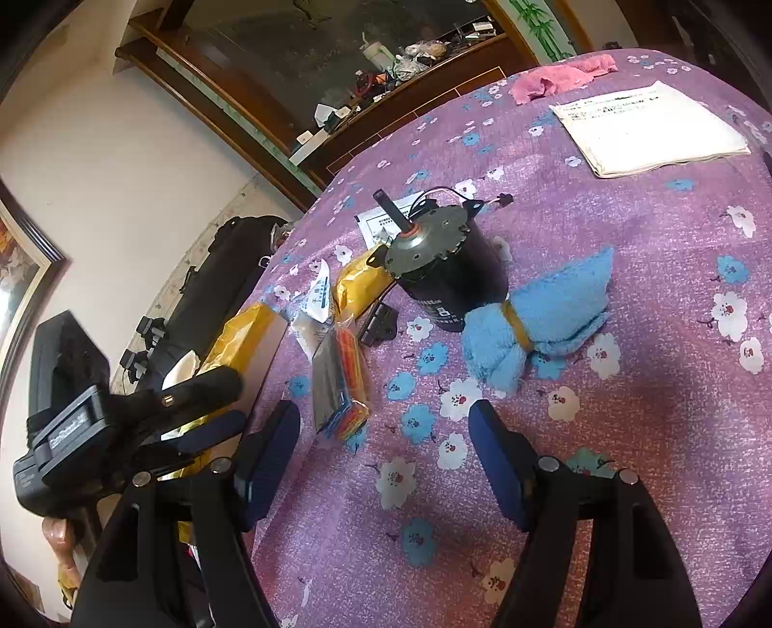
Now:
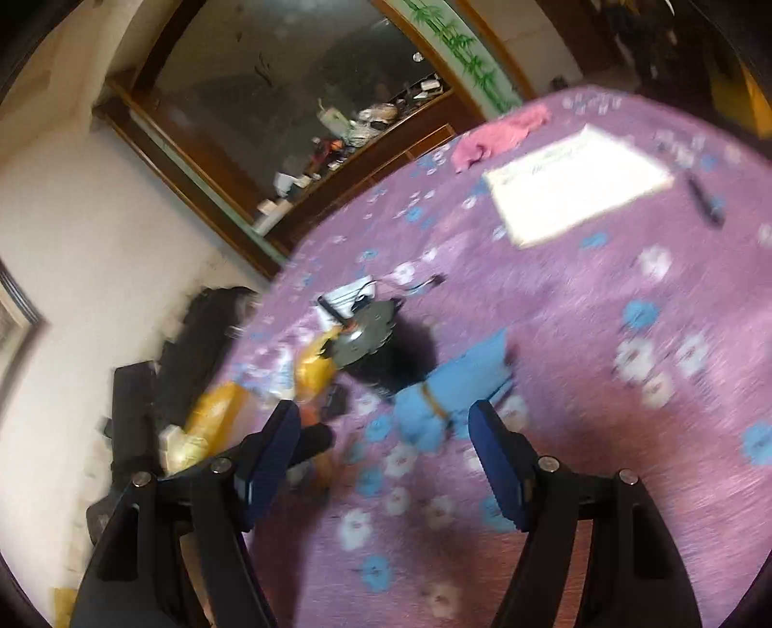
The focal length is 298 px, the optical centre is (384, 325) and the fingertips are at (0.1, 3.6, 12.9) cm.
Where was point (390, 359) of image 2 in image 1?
[459, 272]
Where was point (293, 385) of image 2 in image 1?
[328, 305]
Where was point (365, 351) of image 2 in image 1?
[431, 258]
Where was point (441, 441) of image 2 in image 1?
[517, 379]
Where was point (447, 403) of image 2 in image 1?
[532, 329]
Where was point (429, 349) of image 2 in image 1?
[499, 270]
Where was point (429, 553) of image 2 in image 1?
[487, 521]
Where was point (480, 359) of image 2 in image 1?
[580, 279]
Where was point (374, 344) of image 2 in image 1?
[443, 249]
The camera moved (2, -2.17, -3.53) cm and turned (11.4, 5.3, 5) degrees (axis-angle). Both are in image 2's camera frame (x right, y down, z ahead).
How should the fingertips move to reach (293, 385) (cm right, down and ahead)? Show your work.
Match in image 1: (328, 305)
Lens distortion: too large to triangulate
Depth by eye: about 26.7 cm
Right of the camera: about -8.6 cm
Down from the camera: about 5.6 cm
From the fingertips = (right, down, depth) - fingertips = (-8.6, 5.6, 26.7) - (0.1, 3.6, 12.9) = (-8.7, 2.0, 13.8) cm
Between the fingers? no
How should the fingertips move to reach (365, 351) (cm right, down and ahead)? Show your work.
Match in image 1: (431, 258)
Lens distortion: small
With the camera's turn undone = (431, 258) rotated by (-11.4, -5.3, -5) degrees = (399, 316)
Shift in y = 316 - 351 = -35 px
Pixels from centre = 316 - 325 = -9 px
Depth = (focal length * move down - pixels from centre * move ahead) / shift = (298 * (-2.17) - (-9) * (-3.53)) / (-35) = (-646.66 - 31.77) / (-35) = -678.43 / (-35) = 19.4 cm
Right of the camera = (x - centre x) * depth / focal length = (365 - 384) * 19.4 / 298 = -1.2 cm
Down from the camera = (y - centre y) * depth / focal length = (351 - 325) * 19.4 / 298 = 1.7 cm
From the fingertips = (right, down, depth) - fingertips = (-1.2, 1.7, 19.4) - (0.1, 3.6, 12.9) = (-1.3, -1.9, 6.5) cm
Between the fingers? no
